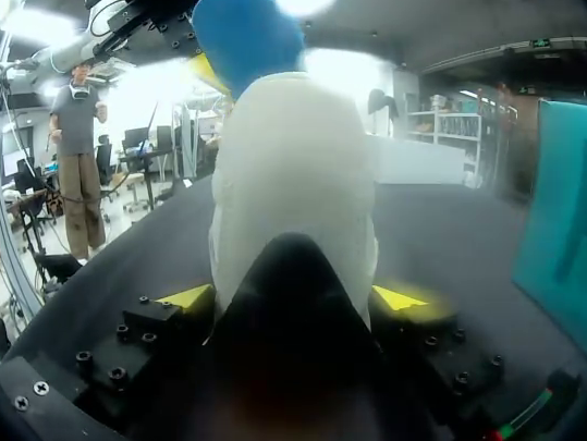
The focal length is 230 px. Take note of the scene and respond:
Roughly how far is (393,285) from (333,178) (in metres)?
0.115

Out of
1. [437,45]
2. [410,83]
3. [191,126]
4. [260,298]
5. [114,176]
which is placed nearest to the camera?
[260,298]

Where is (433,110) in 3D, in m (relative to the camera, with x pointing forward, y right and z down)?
(3.268, 2.573, -1.972)

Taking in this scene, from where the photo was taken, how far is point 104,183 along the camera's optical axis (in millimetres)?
2796

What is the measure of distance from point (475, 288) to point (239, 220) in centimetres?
17.9

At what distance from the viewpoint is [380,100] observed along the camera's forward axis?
409.5 centimetres

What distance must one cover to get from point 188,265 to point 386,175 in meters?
0.427

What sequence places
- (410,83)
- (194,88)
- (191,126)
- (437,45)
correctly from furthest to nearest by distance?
1. (410,83)
2. (437,45)
3. (191,126)
4. (194,88)

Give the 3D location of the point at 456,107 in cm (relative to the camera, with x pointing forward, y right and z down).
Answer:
(270.7, 267.8, -180.7)

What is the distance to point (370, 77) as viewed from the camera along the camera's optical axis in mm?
3899

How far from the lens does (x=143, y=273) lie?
6.12 inches

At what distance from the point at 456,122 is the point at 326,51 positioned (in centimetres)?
279.4

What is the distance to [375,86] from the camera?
399.7cm

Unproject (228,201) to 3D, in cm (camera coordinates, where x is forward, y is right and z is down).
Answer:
(8.0, -2.3, -0.6)

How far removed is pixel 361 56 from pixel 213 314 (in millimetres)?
5086

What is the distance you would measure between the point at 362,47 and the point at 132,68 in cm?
490.5

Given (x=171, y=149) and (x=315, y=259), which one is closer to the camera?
(x=315, y=259)

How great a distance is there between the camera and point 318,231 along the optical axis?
0.077 metres

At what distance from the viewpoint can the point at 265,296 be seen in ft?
0.229

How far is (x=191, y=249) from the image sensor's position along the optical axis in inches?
7.79

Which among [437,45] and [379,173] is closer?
[379,173]

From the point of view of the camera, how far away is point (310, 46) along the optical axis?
3531 millimetres

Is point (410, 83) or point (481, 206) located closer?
point (481, 206)
